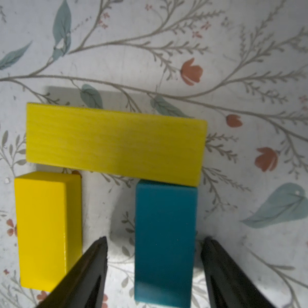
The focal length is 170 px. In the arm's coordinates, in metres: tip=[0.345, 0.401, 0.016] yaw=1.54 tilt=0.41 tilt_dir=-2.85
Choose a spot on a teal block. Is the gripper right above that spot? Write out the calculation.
Teal block: at (165, 240)
Where the gripper would land: (158, 249)
Offset right in the image ≈ 0.004 m
Offset up in the image ≈ 0.011 m
Image right, in the arm's axes = (cos(yaw), sin(yaw)) = (cos(1.54), sin(1.54)) = (0.031, 1.000)
Image up, in the arm's axes = (-sin(yaw), cos(yaw)) = (-1.000, 0.031)
Move = offset right * image right + offset up * image up = 0.004 * (0.031, 1.000) + 0.011 * (-1.000, 0.031) = (-0.011, 0.004) m
New position = tip + move = (0.345, 0.401) + (-0.011, 0.004) = (0.334, 0.405) m
Distance to move = sqrt((-0.011)^2 + 0.004^2) = 0.012 m
Lined up (within 0.02 m)? 0.012 < 0.02, so yes
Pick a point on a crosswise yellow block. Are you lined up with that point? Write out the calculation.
Crosswise yellow block: at (115, 140)
Where the gripper would land: (158, 249)
Offset right in the image ≈ -0.020 m
Offset up in the image ≈ 0.056 m
Image right, in the arm's axes = (cos(yaw), sin(yaw)) = (cos(1.54), sin(1.54)) = (0.031, 1.000)
Image up, in the arm's axes = (-sin(yaw), cos(yaw)) = (-1.000, 0.031)
Move = offset right * image right + offset up * image up = -0.020 * (0.031, 1.000) + 0.056 * (-1.000, 0.031) = (-0.057, -0.018) m
New position = tip + move = (0.345, 0.401) + (-0.057, -0.018) = (0.288, 0.383) m
Distance to move = sqrt((-0.057)^2 + (-0.018)^2) = 0.060 m
Lined up (within 0.02 m)? 0.060 >= 0.02, so no
